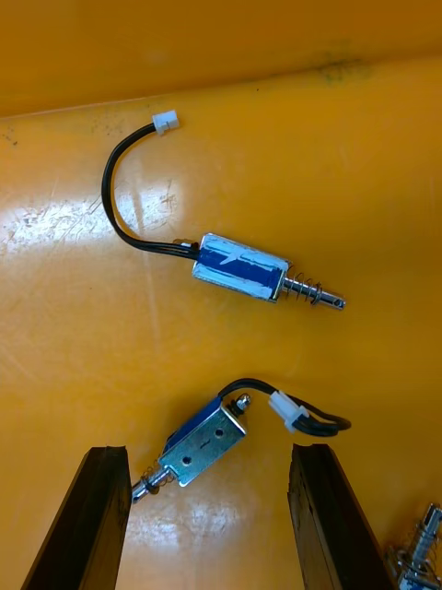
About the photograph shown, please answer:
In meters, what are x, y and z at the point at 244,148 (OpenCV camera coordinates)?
(0.011, -0.049, 0.129)

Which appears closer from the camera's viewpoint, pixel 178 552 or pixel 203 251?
pixel 203 251

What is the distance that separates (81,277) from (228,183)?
0.064m

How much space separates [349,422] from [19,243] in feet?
0.461

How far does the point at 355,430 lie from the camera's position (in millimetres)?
136

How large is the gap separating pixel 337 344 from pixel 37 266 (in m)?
0.115

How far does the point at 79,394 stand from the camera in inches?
5.45

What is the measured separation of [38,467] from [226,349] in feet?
0.290

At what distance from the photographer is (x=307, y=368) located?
135mm

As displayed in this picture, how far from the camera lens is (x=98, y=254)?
13.4 centimetres

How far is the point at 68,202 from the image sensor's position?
0.132 metres

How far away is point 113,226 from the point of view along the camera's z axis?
0.129 m

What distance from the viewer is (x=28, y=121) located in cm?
13.0

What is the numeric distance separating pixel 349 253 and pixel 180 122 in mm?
77

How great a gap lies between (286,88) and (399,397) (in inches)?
4.72

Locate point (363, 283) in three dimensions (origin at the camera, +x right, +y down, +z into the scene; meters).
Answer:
(0.055, -0.001, 0.131)

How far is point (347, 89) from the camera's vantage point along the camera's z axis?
126 millimetres

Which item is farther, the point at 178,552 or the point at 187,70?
the point at 178,552

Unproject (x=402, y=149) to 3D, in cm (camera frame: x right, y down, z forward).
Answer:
(6.7, -4.8, 12.7)

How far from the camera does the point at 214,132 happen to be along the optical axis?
0.128 metres
